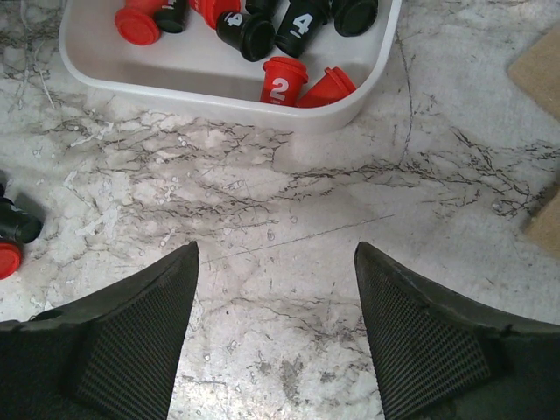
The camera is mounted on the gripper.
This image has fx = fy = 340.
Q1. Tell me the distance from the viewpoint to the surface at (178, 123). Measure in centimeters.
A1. ~30.2cm.

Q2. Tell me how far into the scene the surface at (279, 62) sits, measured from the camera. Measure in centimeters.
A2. ~25.0cm.

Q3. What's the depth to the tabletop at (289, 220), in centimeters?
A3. ~27.0cm.

